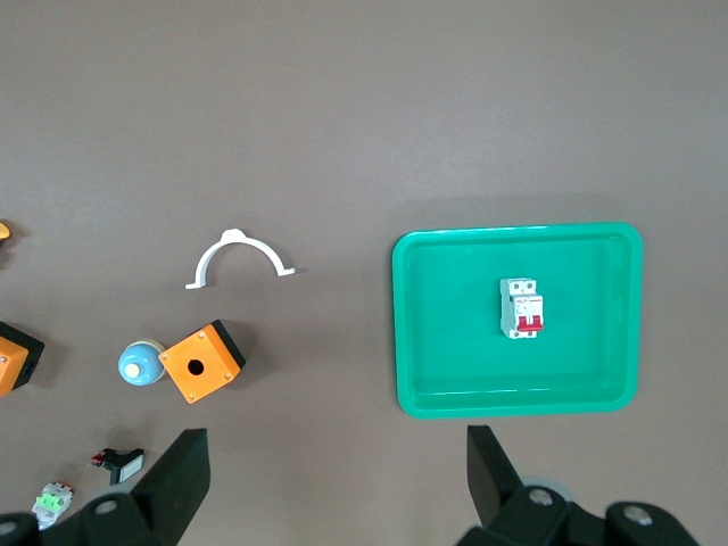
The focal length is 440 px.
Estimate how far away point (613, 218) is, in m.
0.598
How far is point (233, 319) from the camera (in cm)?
62.7
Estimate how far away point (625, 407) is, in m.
0.636
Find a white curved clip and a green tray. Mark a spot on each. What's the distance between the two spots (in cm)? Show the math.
White curved clip: at (233, 236), depth ≈ 59.6 cm
Green tray: at (461, 369), depth ≈ 63.4 cm
Gap across the image ≈ 36.8 cm
Depth gap = 63.4 − 59.6 = 3.8 cm
Distance = √(gap across the image² + depth gap²) = √(36.8² + 3.8²) = 37.0 cm
